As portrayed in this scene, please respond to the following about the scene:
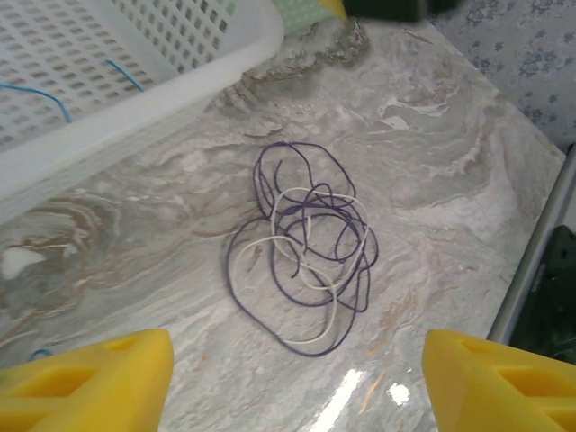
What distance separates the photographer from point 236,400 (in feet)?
0.733

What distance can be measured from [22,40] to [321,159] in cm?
25.3

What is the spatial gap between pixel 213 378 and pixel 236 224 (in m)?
0.109

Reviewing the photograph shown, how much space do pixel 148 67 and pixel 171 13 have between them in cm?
4.9

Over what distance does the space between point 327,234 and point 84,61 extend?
24.0cm

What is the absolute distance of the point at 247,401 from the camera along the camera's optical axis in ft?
0.740

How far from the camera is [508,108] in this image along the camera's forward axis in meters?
0.503

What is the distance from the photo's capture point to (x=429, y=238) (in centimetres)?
34.2

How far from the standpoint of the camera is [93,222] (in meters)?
0.236

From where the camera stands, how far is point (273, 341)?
24.7 centimetres

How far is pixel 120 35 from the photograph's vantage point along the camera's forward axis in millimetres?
298

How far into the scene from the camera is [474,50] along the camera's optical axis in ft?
1.866

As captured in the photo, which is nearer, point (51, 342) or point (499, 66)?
point (51, 342)

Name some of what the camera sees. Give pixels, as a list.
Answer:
- dark cable [310, 353]
- cream cable [310, 192]

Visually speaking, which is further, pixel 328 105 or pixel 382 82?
pixel 382 82

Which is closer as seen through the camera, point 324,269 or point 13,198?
point 13,198

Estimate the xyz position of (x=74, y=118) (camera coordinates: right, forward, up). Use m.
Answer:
(-0.158, 0.253, 0.071)

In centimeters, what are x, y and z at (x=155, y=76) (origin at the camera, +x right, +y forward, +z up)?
(-11.5, 29.5, 11.8)
